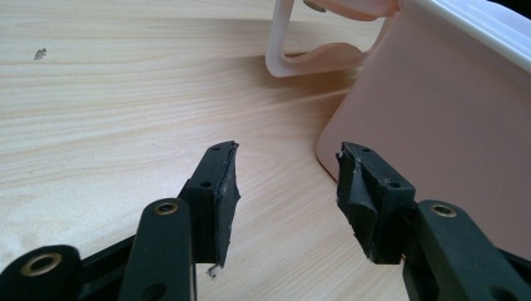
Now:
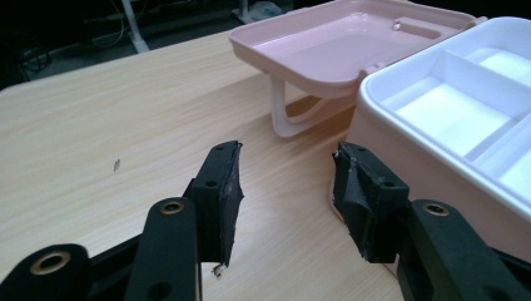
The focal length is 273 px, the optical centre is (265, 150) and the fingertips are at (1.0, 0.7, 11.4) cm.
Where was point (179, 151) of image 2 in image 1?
[139, 62]
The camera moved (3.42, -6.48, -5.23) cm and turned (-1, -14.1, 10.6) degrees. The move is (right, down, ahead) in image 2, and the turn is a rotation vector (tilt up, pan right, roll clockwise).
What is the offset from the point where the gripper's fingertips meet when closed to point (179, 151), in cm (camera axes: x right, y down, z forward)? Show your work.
Match in image 1: (139, 62)
Lens distortion: small
Without the rotation = (139, 62) rotated by (1, 14.1, -10.6) degrees = (200, 81)
Shift in y = 81 - 151 = -70 px
Pixels from centre = 81 - 150 = -69 px
Depth = (focal length · move down - pixels from centre · move ahead) / shift = (273 · (-6.48) - (-69) · (-5.23)) / (-70) = (-1769.04 - 360.87) / (-70) = -2129.91 / (-70) = 30.4 cm
Right of the camera = (x - centre x) · depth / focal length = (179 - 265) · 30.4 / 273 = -9.6 cm
Down from the camera = (y - centre y) · depth / focal length = (151 - 150) · 30.4 / 273 = 0.1 cm
Offset = (right, down, depth) - fingertips = (-9.6, 0.1, 30.4) - (1.0, 0.7, 11.4) = (-10.6, -0.6, 19.0) cm
Would the fingertips close on that exact spot? no
